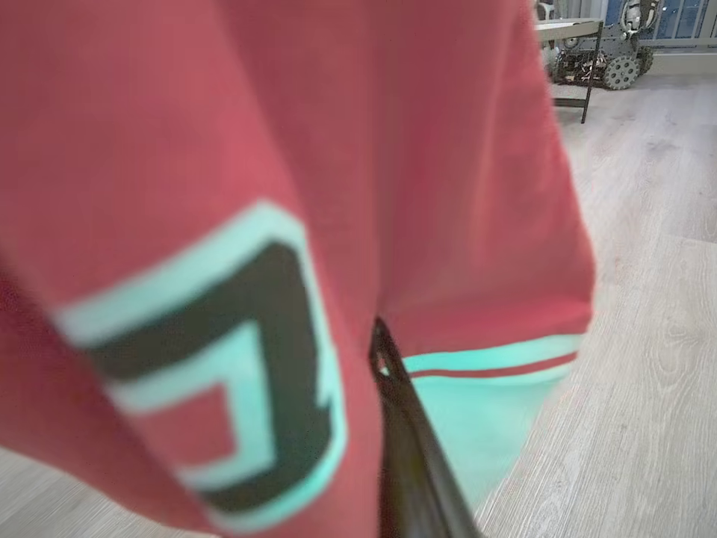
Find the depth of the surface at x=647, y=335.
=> The camera is separated from the surface at x=647, y=335 by 0.7 m.
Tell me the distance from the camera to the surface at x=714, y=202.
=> The camera is separated from the surface at x=714, y=202 by 1.1 m.
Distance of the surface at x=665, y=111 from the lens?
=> The surface at x=665, y=111 is at a depth of 1.9 m.
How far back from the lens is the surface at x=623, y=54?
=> The surface at x=623, y=54 lies at roughly 2.3 m from the camera.
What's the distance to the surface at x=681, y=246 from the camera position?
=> From the viewpoint of this photo, the surface at x=681, y=246 is 1.0 m away.
